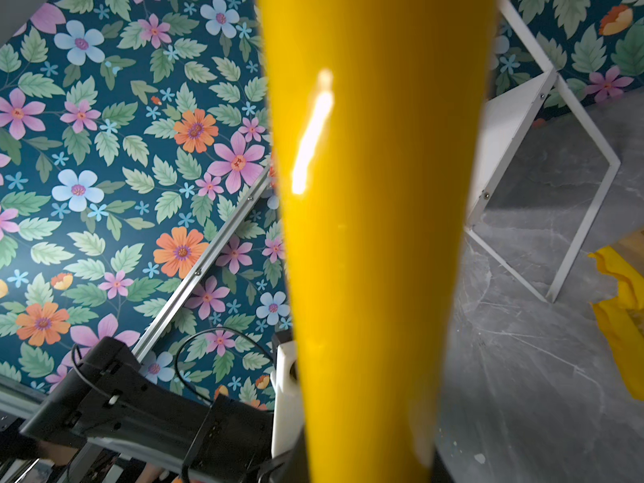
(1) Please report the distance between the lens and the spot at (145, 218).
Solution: approx. 28.4 inches
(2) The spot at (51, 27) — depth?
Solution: approx. 26.5 inches
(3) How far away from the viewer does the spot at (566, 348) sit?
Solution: approx. 10.1 inches
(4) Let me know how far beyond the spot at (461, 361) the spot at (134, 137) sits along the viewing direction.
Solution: approx. 13.6 inches
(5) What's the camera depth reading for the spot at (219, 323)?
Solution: approx. 30.2 inches
